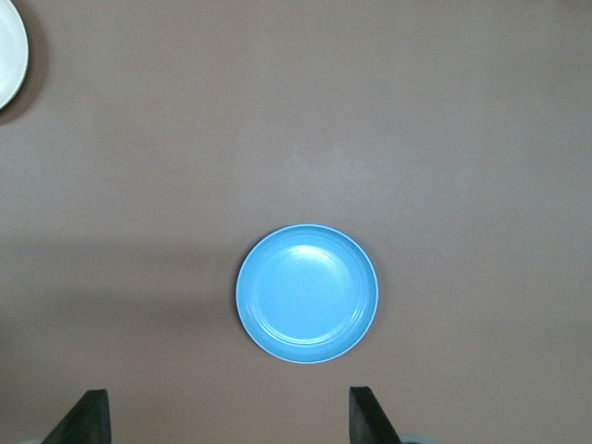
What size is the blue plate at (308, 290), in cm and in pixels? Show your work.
Actual size ≈ 19.7 cm
Edges: (257, 244), (356, 343)
Size in the image = √((356 − 257)² + (343 − 244)²) = 140 px
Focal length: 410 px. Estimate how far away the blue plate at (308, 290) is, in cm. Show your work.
Depth = focal length × actual size / size in the image = 410 × 19.7 / 140 = 57.7 cm
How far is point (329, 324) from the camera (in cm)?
58.4
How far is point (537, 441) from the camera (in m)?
0.60
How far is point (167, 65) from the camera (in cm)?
56.6
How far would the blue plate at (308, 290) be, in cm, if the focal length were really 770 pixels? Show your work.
Depth = focal length × actual size / size in the image = 770 × 19.7 / 140 = 108.3 cm
